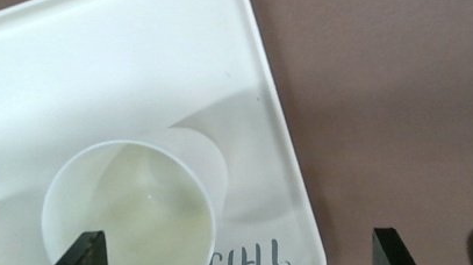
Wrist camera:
- Break down the path from the hand to the tray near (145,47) into its three gripper-frame parts. In centimeters, please.
- left by 6.2 cm, then up by 6.3 cm, then forward by 11.3 cm
- Is the cup near (151,190) leftward or rightward of the gripper?
- left
- Determine if the end effector, advanced 5.6 cm along its pointing direction, would still be short of the cup near (151,190).
- yes
